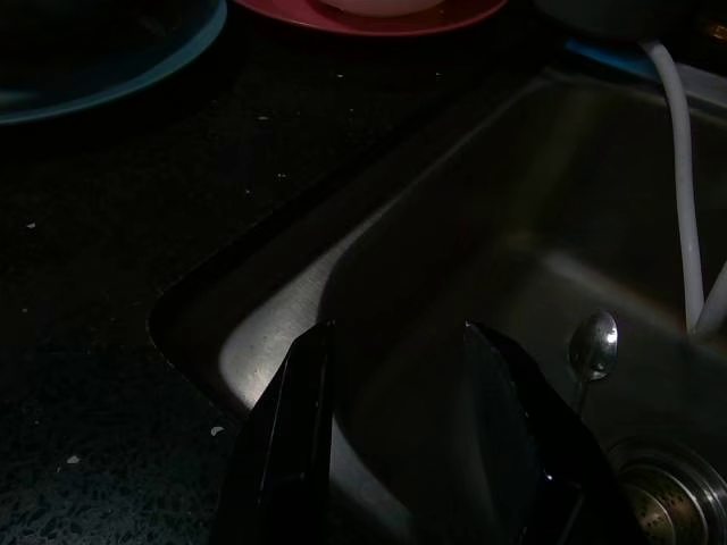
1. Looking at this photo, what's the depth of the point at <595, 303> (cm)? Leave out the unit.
45.0
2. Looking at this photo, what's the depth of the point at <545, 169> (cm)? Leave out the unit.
39.1
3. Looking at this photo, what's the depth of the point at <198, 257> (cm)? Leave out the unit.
18.0
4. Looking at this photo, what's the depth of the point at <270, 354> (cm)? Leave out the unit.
18.8
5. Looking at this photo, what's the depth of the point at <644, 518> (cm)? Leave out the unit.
37.3
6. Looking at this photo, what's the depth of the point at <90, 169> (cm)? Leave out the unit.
20.7
